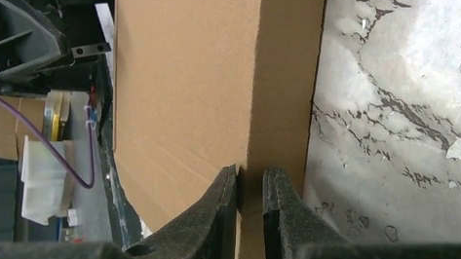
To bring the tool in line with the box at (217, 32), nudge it left.
